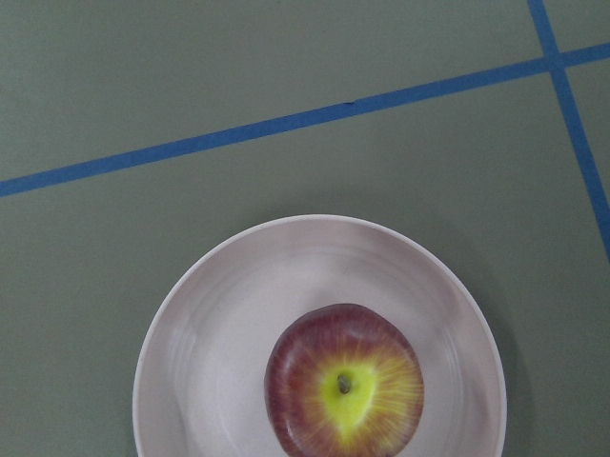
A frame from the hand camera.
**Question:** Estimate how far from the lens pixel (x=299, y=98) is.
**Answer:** Pixel (x=299, y=98) appears at a camera distance of 28.2 centimetres.

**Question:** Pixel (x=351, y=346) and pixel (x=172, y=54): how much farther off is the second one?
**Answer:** The depth gap between pixel (x=351, y=346) and the farther pixel (x=172, y=54) is 9.2 centimetres.

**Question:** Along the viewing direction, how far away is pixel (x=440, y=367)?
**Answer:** The scene depth at pixel (x=440, y=367) is 25.2 centimetres.

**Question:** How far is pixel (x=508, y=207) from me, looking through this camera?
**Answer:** Relative to the camera, pixel (x=508, y=207) sits at a depth of 27.1 centimetres.

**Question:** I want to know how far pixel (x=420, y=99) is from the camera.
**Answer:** The camera sees pixel (x=420, y=99) at a depth of 28.0 centimetres.

